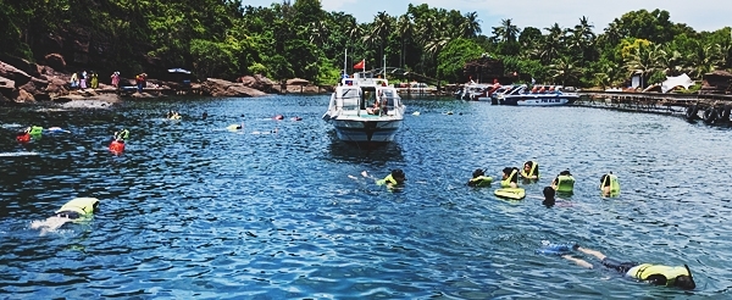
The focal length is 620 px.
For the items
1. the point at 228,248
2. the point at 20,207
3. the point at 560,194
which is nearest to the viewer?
the point at 228,248

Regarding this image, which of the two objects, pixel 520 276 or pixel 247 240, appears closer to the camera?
pixel 520 276

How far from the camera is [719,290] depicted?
529 inches

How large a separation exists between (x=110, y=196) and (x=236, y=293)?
10903mm

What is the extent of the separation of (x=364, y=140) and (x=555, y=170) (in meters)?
10.7

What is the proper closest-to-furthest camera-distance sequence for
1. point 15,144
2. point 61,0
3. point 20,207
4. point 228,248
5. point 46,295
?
point 46,295, point 228,248, point 20,207, point 15,144, point 61,0

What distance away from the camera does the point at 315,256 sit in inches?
602

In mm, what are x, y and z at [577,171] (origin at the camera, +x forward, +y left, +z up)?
(29922, -10145, -1023)

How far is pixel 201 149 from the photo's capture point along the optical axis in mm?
36219

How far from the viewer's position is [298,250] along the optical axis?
1574 cm

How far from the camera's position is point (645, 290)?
1316 cm

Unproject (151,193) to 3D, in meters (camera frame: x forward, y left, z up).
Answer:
(22.66, 7.77, -1.57)

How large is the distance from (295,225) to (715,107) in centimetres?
5656

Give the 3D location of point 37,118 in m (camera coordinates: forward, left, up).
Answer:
(47.53, 25.03, 2.37)

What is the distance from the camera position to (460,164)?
32.0 meters

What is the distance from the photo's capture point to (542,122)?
61.5 m

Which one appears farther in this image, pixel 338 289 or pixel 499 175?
pixel 499 175

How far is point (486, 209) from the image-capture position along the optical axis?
20.8 meters

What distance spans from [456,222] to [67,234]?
10.9 metres

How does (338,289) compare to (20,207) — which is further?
(20,207)

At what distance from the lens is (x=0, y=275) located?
43.9 ft

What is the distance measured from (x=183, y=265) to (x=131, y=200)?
7821 millimetres

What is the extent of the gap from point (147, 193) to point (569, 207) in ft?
49.0
